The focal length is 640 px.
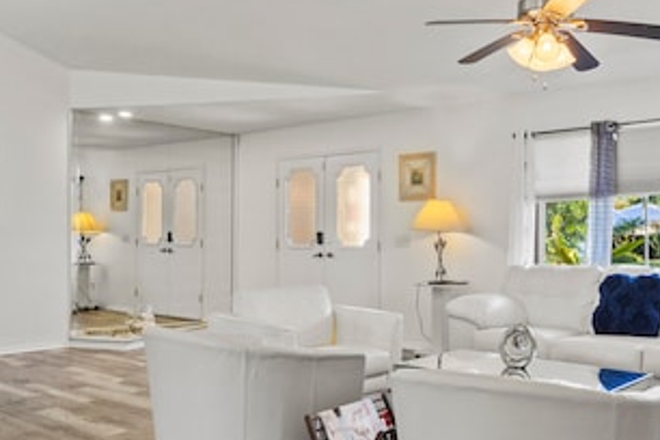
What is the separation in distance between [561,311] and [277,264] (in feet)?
13.2

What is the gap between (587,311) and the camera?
168 inches

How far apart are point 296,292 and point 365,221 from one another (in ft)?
9.89

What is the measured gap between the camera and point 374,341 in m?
3.72

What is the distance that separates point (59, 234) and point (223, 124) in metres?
1.96

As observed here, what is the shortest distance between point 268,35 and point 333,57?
52 centimetres

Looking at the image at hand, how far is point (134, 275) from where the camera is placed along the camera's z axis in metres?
8.70

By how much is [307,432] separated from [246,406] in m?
0.27

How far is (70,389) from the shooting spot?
197 inches

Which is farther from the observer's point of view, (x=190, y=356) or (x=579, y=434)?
(x=190, y=356)

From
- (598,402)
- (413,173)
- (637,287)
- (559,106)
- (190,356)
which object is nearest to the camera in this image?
(598,402)

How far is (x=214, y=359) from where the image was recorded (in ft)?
7.34

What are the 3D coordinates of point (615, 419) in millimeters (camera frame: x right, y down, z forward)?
(608, 428, 1247)

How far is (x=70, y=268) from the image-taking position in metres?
7.10

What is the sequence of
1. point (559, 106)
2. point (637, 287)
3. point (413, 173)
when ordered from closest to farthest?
point (637, 287) < point (559, 106) < point (413, 173)

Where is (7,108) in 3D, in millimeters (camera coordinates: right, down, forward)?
(-2848, -991, 6766)

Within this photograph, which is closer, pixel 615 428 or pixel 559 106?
pixel 615 428

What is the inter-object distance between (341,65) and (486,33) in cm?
148

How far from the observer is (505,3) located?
154 inches

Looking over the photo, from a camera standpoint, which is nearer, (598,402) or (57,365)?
(598,402)

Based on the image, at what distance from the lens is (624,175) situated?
4760 millimetres

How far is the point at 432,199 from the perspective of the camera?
20.1ft

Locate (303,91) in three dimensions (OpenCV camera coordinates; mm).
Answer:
(-201, -1208, 6359)
